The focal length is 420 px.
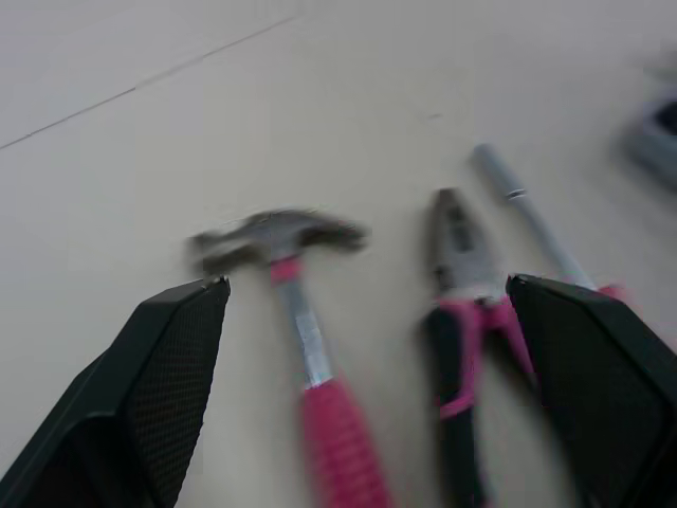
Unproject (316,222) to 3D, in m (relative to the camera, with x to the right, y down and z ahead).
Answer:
(-0.008, -0.013, 0.168)

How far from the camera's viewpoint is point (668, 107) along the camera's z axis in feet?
0.668

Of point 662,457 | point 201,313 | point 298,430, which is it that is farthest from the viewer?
point 298,430

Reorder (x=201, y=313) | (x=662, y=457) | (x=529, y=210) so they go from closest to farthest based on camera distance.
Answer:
1. (x=662, y=457)
2. (x=201, y=313)
3. (x=529, y=210)

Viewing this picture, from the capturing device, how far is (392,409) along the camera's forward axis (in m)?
0.142

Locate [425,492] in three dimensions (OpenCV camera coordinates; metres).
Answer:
(0.028, 0.074, 0.129)

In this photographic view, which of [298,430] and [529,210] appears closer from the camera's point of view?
[298,430]

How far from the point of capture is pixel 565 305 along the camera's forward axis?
76mm

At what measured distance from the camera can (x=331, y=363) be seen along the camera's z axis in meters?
0.150

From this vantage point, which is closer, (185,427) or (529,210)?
(185,427)

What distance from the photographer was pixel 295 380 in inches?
5.81

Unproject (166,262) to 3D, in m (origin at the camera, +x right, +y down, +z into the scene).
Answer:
(-0.069, 0.003, 0.169)

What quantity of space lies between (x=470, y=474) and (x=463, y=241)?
0.271 feet

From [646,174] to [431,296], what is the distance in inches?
5.31

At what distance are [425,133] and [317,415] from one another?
0.147 meters

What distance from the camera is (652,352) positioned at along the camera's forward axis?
2.42 inches

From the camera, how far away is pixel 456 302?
0.151m

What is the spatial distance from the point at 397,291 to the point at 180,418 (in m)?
0.108

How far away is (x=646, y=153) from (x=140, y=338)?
0.780 feet

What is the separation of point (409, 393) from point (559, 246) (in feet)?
0.304

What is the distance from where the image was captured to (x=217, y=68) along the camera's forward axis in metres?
0.238

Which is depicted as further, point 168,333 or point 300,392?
point 300,392

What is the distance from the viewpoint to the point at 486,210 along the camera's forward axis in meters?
0.187
